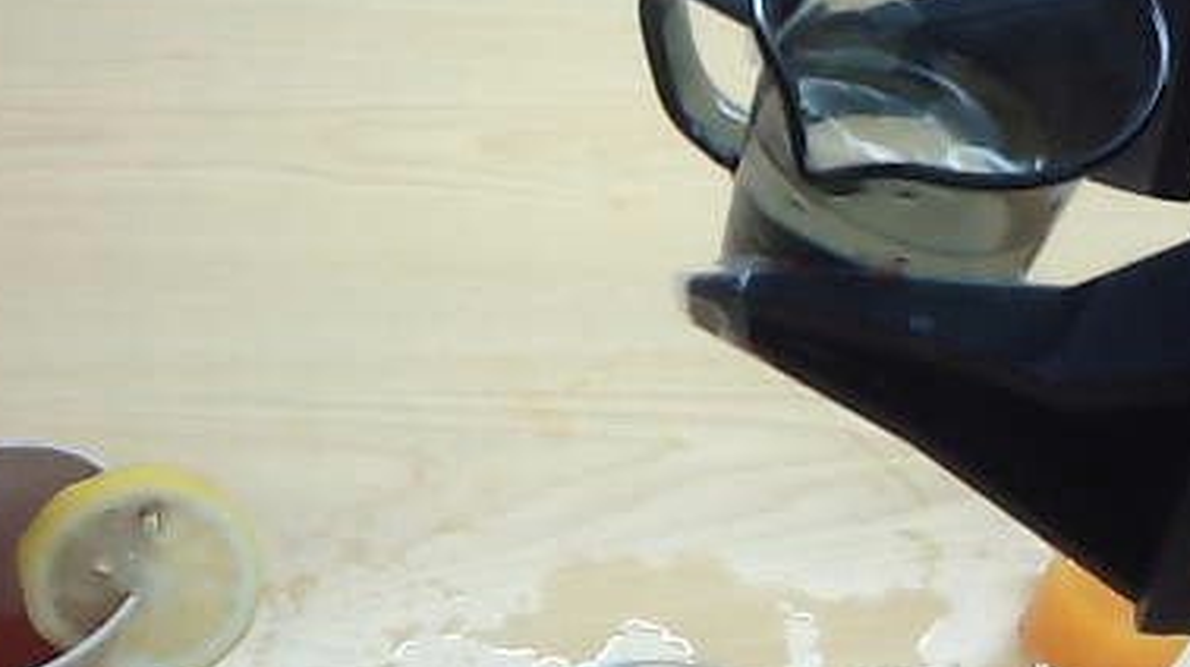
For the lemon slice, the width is 5 centimetres.
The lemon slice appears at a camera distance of 33 centimetres.
